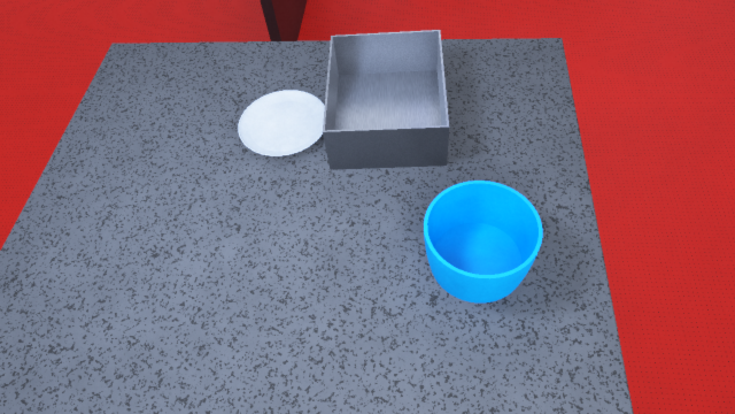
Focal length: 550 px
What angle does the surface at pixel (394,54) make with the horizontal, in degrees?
90 deg
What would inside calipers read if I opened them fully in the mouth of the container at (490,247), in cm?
12.8 cm
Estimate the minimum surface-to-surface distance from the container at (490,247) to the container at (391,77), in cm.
9.2 cm
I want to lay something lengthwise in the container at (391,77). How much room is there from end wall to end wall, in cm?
20.0 cm
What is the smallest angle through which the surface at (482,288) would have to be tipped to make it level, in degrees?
86 deg
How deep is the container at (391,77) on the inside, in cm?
7.8 cm
